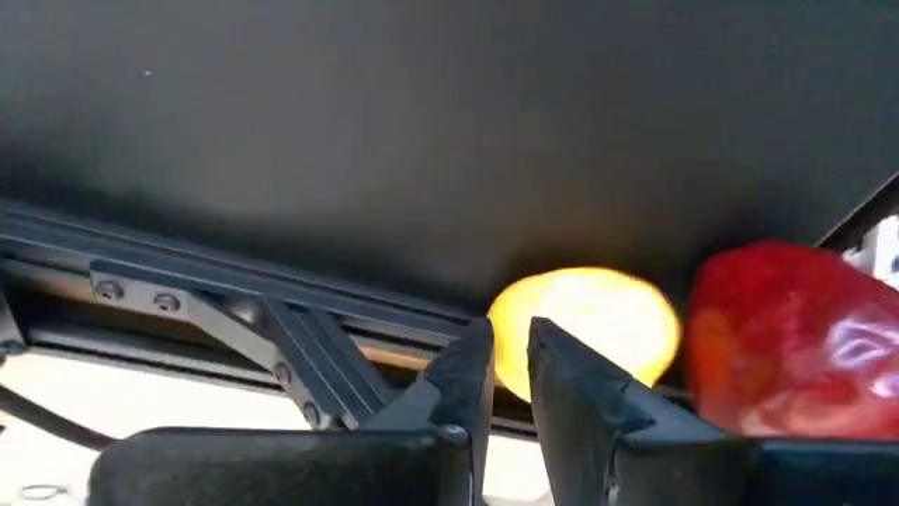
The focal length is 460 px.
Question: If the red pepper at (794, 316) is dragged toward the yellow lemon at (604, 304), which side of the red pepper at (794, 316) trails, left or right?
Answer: right

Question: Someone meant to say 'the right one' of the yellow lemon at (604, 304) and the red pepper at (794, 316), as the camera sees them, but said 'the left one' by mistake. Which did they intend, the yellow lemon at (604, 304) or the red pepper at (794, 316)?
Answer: the red pepper

